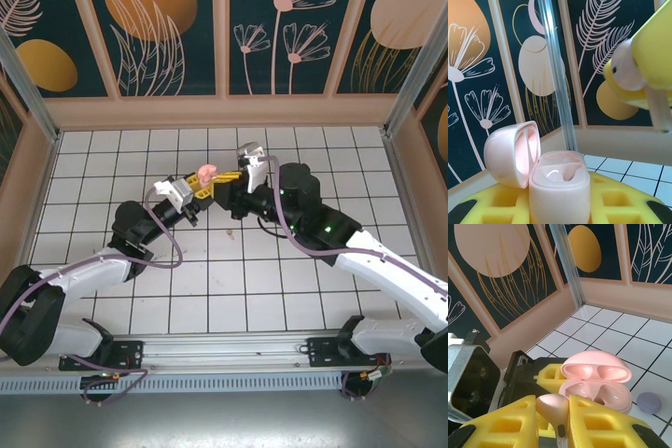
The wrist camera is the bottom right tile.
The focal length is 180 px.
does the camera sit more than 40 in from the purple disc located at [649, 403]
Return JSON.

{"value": false}

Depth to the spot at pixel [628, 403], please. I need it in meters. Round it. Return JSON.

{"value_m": 0.12}

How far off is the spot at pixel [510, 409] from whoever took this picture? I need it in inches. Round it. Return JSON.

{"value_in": 3}

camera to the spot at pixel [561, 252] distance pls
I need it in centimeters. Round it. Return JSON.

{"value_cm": 77}

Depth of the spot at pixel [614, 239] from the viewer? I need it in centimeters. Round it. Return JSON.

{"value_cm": 60}

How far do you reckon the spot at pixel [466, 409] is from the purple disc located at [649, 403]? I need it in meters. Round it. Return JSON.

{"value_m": 0.41}

